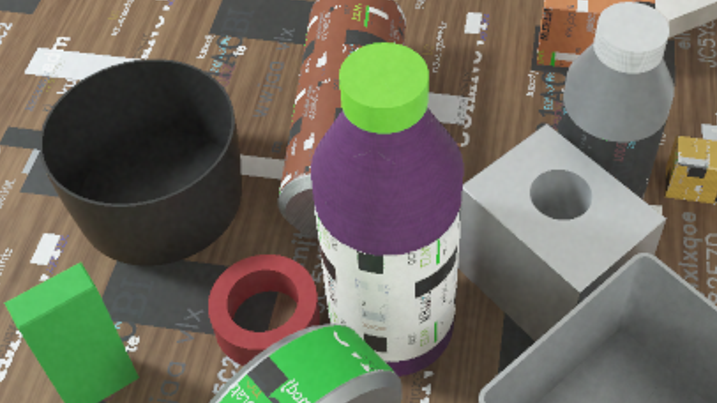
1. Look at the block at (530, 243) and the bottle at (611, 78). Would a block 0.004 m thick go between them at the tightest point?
Yes.
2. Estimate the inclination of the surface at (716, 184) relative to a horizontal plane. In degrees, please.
90°.
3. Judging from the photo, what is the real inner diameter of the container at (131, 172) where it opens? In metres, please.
0.087 m.
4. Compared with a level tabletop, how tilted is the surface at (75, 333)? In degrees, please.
90°.
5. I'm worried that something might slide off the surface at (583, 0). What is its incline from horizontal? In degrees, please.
1°.
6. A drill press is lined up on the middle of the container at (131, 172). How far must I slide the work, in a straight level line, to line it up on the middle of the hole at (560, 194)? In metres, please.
0.197 m.
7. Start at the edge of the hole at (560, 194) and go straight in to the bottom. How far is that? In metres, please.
0.031 m.
